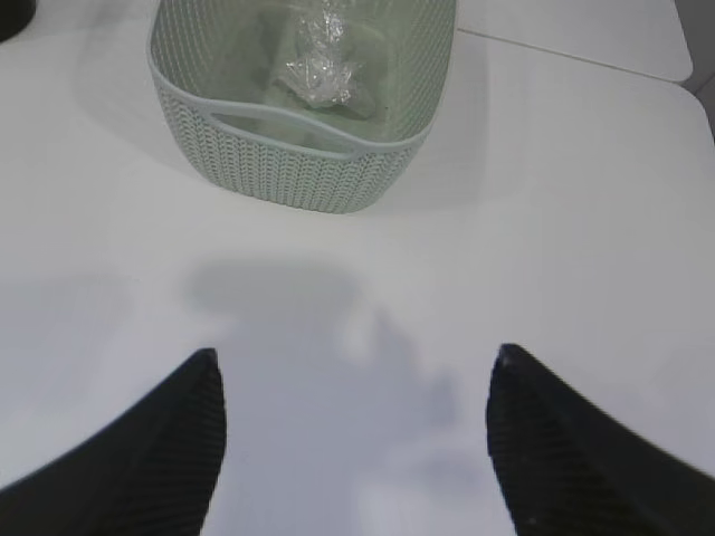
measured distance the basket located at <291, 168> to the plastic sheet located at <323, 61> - 101 mm
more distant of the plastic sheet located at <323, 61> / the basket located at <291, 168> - the plastic sheet
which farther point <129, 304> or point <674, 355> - point <674, 355>
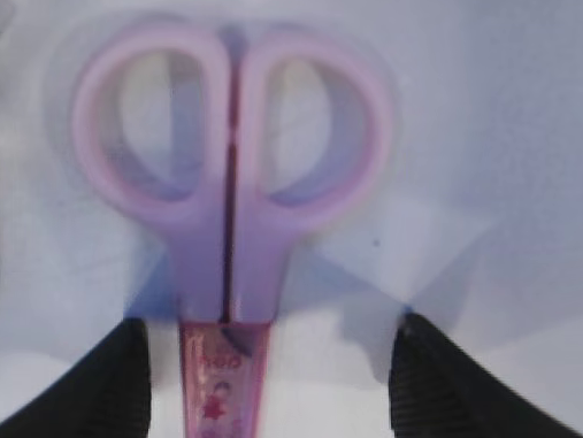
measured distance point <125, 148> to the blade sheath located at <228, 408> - 59 mm
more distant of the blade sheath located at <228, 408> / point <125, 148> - the blade sheath located at <228, 408>
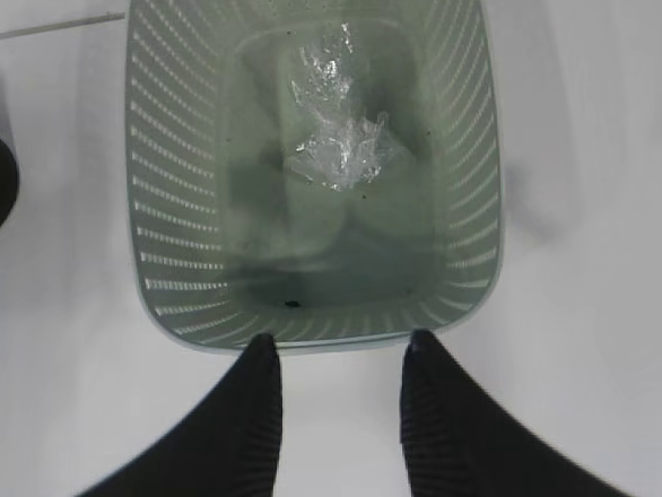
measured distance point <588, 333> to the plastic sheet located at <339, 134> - 165 mm
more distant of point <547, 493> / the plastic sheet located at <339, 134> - the plastic sheet located at <339, 134>
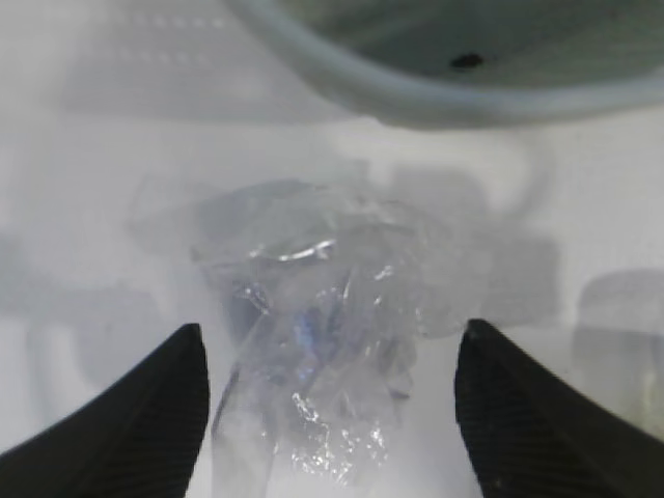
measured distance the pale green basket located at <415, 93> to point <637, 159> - 59 mm
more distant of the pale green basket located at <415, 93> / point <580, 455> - the pale green basket located at <415, 93>
